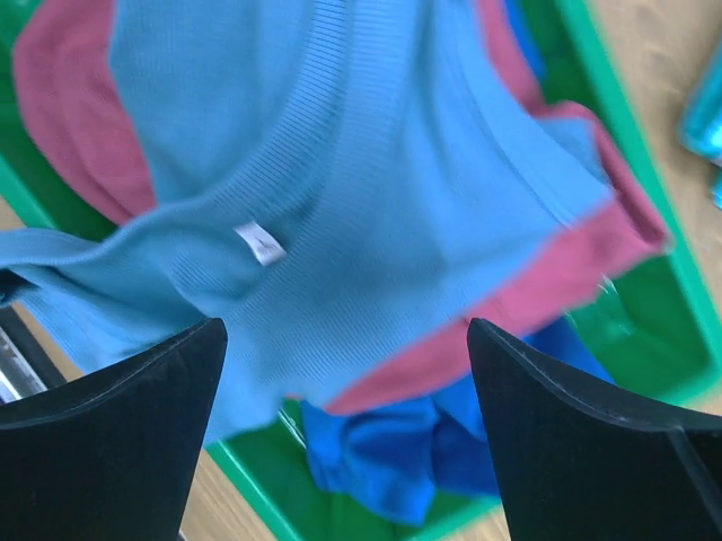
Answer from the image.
In this picture, the small white tag at x=261, y=241 is positioned, with respect to the bright blue garment at x=417, y=452, to the left.
Direction to move the gripper sideways, away from the maroon shirt at x=79, y=125: right.
the small white tag at x=261, y=241 is the destination; in depth from the camera, the bright blue garment at x=417, y=452 goes closer
In image terms, the vertical direction the maroon shirt at x=79, y=125 must move to reach the bright blue garment at x=417, y=452 is down.
Vertical direction in the photo, the maroon shirt at x=79, y=125 to the small white tag at x=261, y=241: down.
